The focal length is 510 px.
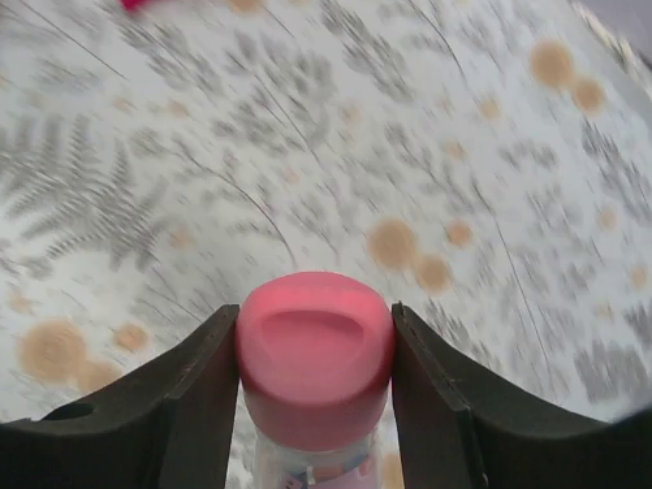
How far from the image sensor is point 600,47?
0.437 metres

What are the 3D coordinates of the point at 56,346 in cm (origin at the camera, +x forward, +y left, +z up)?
(36.6, 19.6, -7.4)

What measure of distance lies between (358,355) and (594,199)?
0.377 m

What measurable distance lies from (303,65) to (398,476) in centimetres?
33.0

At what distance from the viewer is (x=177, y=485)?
7.9cm

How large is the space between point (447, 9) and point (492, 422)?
412 mm

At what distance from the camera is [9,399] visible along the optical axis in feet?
1.183

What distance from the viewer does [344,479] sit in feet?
0.534

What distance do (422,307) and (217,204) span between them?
17.8 centimetres

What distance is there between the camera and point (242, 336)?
5.15 inches

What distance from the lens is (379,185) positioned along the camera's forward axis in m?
0.402

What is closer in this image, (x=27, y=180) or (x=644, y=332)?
(x=27, y=180)

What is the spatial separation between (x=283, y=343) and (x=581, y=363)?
0.380 meters

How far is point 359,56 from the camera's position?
0.401 meters

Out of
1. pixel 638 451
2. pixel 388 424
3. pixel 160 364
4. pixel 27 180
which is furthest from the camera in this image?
pixel 388 424

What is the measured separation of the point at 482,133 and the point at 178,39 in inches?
9.71

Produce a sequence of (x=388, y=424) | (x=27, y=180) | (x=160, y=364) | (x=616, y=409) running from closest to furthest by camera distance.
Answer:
(x=160, y=364), (x=27, y=180), (x=388, y=424), (x=616, y=409)

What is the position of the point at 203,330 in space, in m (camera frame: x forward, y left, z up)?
(0.120, 0.029, -0.020)

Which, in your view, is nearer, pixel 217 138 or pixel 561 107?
pixel 217 138

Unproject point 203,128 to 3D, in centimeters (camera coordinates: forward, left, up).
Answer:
(38.3, 9.2, 8.7)

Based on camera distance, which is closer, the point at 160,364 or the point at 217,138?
the point at 160,364

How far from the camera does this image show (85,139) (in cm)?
37.0

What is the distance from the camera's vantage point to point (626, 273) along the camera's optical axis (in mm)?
433
